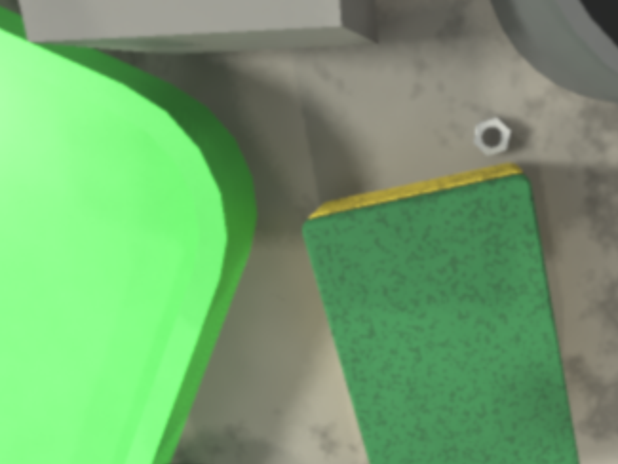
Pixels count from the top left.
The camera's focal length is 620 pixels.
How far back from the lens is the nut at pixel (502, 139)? 176 mm
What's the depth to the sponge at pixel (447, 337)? 170 mm
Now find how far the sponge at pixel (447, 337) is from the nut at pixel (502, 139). 60 mm
